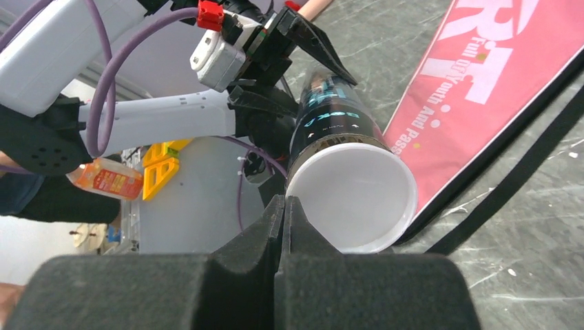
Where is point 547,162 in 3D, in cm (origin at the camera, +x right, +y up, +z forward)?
(27.7, 0.1, 32.8)

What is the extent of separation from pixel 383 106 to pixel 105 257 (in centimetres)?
47.9

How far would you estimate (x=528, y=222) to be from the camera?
31.9 cm

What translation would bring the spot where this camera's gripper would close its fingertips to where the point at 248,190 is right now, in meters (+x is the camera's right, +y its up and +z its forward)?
(-0.087, -0.033, 0.424)

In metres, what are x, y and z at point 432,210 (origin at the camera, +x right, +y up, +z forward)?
(0.164, -0.056, 0.362)

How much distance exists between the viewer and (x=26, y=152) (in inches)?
13.25

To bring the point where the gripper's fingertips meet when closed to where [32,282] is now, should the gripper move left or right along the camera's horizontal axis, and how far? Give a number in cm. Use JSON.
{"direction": "left", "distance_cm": 2.3}

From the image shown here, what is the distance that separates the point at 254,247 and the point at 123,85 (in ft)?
2.415

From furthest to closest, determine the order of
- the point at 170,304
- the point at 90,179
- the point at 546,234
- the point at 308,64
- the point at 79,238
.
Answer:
the point at 79,238 → the point at 90,179 → the point at 308,64 → the point at 546,234 → the point at 170,304

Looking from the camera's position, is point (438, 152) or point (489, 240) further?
point (438, 152)

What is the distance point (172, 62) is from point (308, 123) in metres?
0.612

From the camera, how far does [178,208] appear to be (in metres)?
0.685

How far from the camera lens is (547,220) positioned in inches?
12.24

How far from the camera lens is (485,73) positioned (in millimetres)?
388

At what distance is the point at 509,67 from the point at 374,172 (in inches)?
14.03

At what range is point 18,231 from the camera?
199.5cm

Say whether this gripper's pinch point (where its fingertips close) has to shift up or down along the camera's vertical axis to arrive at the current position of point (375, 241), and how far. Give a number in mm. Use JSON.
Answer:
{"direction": "down", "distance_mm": 20}

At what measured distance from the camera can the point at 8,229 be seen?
194.2 centimetres

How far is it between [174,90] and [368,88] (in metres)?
0.488

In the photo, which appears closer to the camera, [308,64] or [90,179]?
[308,64]

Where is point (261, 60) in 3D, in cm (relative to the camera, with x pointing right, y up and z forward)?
(-3.8, 11.0, 31.6)

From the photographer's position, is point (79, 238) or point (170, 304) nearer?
point (170, 304)

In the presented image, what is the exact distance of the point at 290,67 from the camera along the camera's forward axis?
639 mm

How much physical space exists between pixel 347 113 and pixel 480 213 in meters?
0.262

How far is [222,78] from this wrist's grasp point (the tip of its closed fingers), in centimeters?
15.1

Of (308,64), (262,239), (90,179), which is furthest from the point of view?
(90,179)

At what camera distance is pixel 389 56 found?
1.646ft
